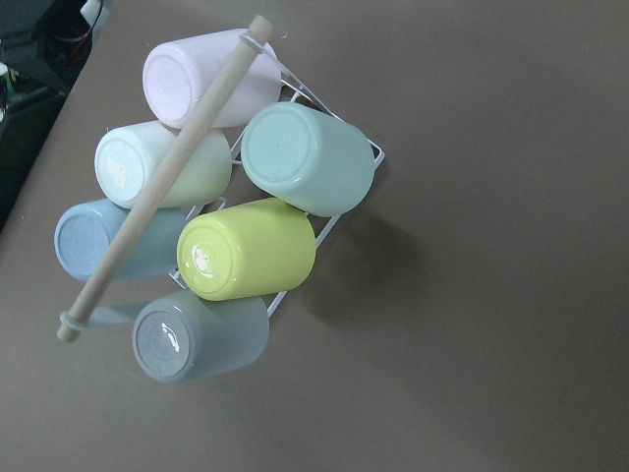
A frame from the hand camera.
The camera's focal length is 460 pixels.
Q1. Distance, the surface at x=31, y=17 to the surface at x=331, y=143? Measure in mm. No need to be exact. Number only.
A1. 434

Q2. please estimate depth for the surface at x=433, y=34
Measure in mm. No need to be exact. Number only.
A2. 422

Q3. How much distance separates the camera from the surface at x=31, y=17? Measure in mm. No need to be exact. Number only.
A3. 505

